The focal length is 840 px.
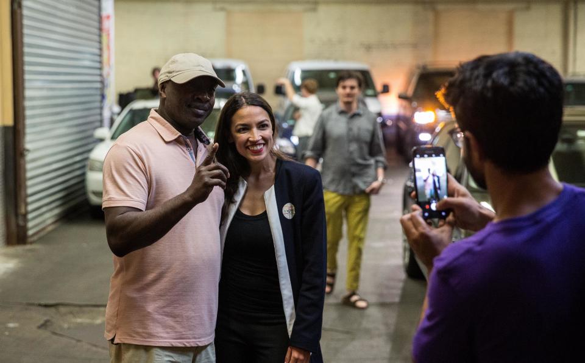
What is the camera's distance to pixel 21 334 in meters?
6.46

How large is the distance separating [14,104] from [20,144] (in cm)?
46

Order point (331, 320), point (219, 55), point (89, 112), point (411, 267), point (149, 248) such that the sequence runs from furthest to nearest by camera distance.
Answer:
point (219, 55)
point (89, 112)
point (411, 267)
point (331, 320)
point (149, 248)

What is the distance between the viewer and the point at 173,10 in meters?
24.4

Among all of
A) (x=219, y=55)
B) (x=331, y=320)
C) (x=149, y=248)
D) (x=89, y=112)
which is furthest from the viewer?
(x=219, y=55)

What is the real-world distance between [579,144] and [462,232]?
168 cm

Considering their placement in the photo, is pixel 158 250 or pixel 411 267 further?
pixel 411 267

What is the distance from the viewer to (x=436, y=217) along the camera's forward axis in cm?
245

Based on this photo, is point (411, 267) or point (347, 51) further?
point (347, 51)

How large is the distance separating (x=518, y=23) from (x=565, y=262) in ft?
80.6

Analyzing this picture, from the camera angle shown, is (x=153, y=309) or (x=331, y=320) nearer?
(x=153, y=309)

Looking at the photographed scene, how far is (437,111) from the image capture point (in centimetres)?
1416

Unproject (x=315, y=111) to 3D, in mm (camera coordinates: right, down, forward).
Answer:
(345, -1052, 12594)

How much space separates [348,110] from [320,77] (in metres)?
11.1

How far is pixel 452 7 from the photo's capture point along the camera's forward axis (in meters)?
25.1

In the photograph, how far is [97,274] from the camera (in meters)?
8.34

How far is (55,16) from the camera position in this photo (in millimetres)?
11250

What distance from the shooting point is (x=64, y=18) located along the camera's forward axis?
11.7 metres

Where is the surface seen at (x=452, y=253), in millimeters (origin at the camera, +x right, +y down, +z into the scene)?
(357, 161, 1864)

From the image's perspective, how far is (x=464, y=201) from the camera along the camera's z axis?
2346 millimetres

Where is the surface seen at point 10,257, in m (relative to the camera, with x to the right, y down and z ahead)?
(-3.06, 0.83, 9.04)

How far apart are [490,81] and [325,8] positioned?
2340 cm

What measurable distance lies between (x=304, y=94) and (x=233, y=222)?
30.6 feet
